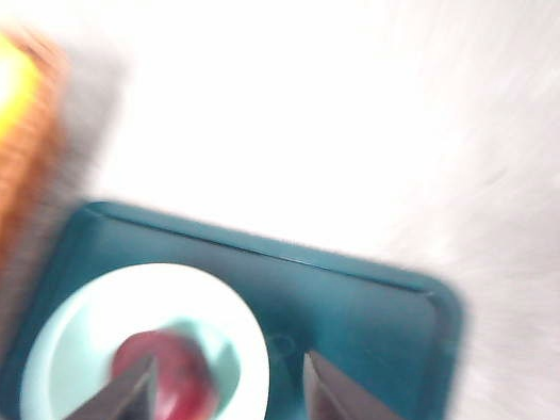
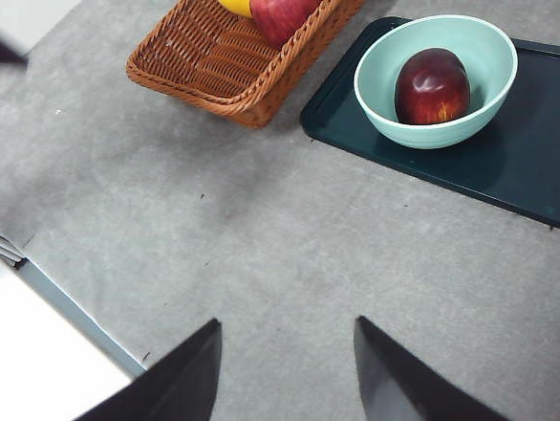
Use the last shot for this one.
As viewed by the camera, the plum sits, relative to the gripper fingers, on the right.
